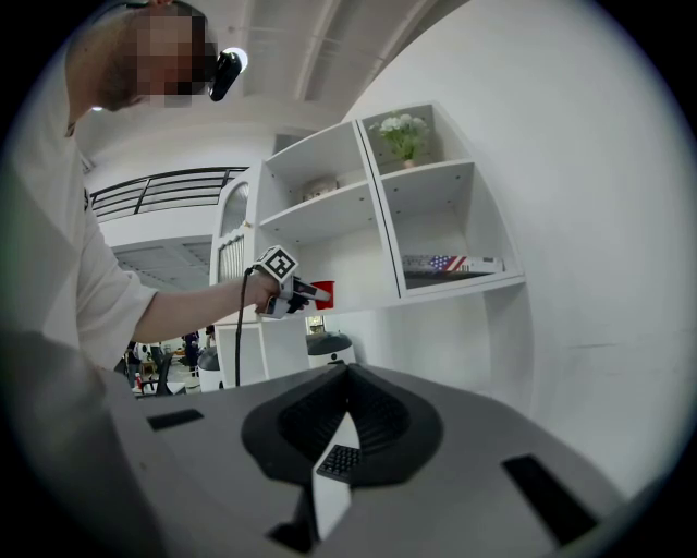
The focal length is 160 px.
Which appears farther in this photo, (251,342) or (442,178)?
(251,342)

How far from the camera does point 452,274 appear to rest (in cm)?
34.7

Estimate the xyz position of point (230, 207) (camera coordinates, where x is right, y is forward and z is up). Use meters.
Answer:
(-0.521, 0.593, 0.314)

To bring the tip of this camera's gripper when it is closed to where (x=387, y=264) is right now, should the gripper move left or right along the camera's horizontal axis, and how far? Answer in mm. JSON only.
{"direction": "right", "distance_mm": 90}

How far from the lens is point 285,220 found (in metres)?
0.511

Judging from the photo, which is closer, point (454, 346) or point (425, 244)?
point (425, 244)

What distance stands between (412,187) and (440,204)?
0.163 m

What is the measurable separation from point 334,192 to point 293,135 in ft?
12.554

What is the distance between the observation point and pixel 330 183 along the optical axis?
2.186 feet

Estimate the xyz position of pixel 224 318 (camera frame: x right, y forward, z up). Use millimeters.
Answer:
(-453, 505, -143)

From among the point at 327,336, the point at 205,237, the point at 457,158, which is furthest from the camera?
the point at 205,237

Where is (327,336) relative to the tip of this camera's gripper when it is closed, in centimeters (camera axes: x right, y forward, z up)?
(-18.3, 124.2, -43.1)

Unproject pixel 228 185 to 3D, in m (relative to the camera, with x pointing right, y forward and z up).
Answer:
(-0.582, 0.620, 0.449)

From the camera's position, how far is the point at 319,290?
1.323ft

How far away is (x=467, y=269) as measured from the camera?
33.6 centimetres

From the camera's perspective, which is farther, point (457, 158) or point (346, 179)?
point (346, 179)

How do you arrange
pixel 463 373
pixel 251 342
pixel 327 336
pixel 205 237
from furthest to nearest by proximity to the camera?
pixel 205 237 → pixel 327 336 → pixel 251 342 → pixel 463 373

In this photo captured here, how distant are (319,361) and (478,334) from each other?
109.3 cm

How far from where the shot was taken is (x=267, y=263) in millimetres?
332

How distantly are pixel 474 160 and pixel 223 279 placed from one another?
896 millimetres

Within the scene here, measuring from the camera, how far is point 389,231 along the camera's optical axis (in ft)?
1.189

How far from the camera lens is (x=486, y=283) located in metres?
0.282

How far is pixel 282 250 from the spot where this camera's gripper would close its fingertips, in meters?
0.314

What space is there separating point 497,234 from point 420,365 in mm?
751

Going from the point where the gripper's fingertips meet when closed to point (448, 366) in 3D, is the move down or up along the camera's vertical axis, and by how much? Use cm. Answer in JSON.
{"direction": "down", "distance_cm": 34.5}

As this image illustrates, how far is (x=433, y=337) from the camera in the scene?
73.4 centimetres

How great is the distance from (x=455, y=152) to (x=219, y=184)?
310.7cm
